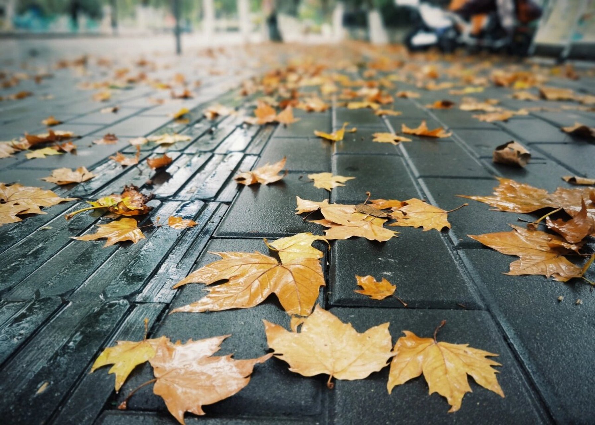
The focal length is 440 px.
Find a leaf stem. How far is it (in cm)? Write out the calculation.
Position in the image: (132, 393)
Edges: (117, 408), (156, 378)
Size in the image = √((156 − 117)² + (408 − 378)²) = 49 px
Actual size ≈ 4.9 cm
Distance from the camera = focal length × actual size ÷ size in the image = 440 × 4.9 ÷ 49 = 44.0 cm
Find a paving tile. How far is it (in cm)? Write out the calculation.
Position in the image: (242, 328)
Edges: (180, 289), (306, 416)
Size in the image = √((306 − 180)² + (416 − 289)²) = 179 px
Actual size ≈ 20.1 cm
Distance from the camera = focal length × actual size ÷ size in the image = 440 × 20.1 ÷ 179 = 49.4 cm
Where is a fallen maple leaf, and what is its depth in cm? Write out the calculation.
Position in the image: (257, 282)
Edges: (174, 286), (324, 281)
Size in the image = √((324 − 174)² + (286 − 281)²) = 150 px
Actual size ≈ 20.2 cm
Distance from the camera = focal length × actual size ÷ size in the image = 440 × 20.2 ÷ 150 = 59.3 cm
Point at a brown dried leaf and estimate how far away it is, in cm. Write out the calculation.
Position in the image: (532, 252)
Edges: (468, 234), (580, 269)
Size in the image = √((580 − 468)² + (269 − 234)²) = 117 px
Actual size ≈ 17.5 cm
Distance from the camera = focal length × actual size ÷ size in the image = 440 × 17.5 ÷ 117 = 65.8 cm
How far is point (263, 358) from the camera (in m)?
0.477
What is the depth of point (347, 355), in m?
0.484
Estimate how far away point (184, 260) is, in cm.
65.9
